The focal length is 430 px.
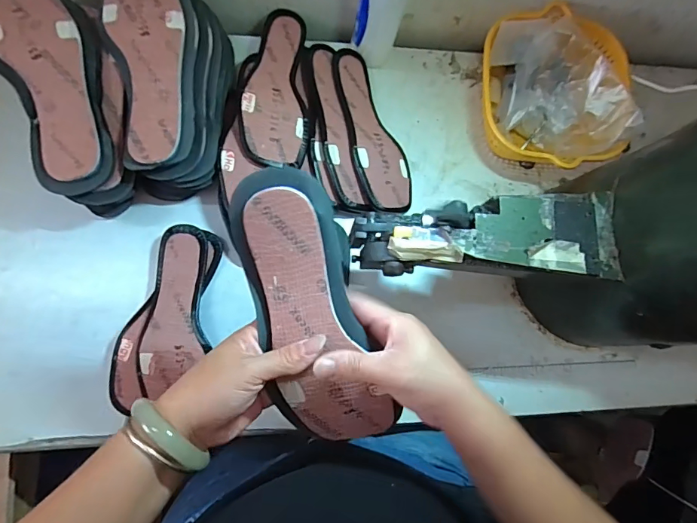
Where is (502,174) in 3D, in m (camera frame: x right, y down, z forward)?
(0.219, -0.122, 0.596)

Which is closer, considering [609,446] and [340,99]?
[340,99]

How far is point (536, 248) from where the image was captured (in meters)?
0.387

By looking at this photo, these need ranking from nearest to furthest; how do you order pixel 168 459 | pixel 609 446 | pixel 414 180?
pixel 168 459
pixel 414 180
pixel 609 446

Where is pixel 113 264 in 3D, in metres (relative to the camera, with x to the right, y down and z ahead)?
(-0.280, 0.004, 0.528)

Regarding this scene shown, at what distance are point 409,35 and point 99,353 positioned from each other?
1.897 ft

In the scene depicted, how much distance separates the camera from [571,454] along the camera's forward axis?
103.6 cm

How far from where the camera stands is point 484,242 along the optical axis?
38.6 centimetres

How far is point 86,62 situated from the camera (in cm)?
47.5

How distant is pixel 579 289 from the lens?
57.3 centimetres

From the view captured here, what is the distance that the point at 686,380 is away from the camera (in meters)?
0.570

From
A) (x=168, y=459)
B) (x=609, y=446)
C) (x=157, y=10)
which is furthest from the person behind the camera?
(x=609, y=446)

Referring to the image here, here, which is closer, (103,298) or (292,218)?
(292,218)

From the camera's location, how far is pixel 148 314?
0.498 meters

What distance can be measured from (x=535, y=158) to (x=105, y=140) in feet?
1.626

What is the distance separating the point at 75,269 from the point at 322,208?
369mm

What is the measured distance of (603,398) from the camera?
21.80 inches

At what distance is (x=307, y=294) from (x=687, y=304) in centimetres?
33.0

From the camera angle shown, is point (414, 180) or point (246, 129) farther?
point (414, 180)

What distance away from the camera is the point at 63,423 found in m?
0.490

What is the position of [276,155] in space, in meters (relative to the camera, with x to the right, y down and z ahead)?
(-0.084, -0.124, 0.511)

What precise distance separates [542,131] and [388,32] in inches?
9.71

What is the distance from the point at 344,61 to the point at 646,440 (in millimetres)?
722
